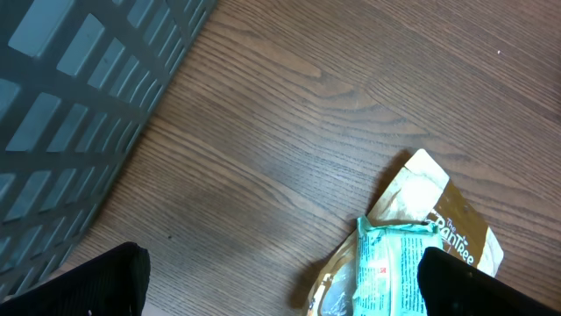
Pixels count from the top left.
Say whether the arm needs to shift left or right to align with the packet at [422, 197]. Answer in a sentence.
The side of the gripper that the packet at [422, 197] is on is the right.
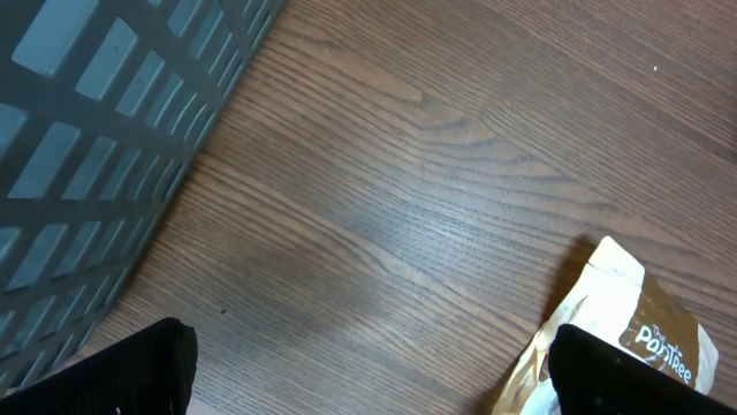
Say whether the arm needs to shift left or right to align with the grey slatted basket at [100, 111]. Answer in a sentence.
The side of the gripper that the grey slatted basket at [100, 111] is on is the left.
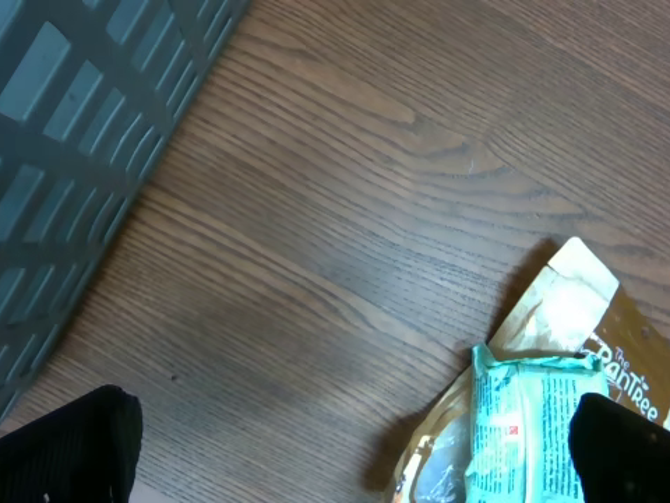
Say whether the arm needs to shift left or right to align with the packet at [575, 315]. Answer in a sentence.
The side of the gripper that the packet at [575, 315] is on is the right.
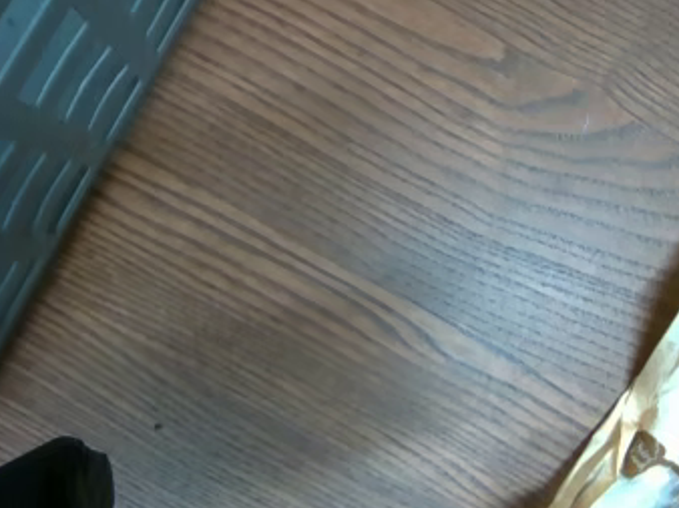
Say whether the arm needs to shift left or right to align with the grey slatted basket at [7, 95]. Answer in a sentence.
The side of the gripper that the grey slatted basket at [7, 95] is on is the left.
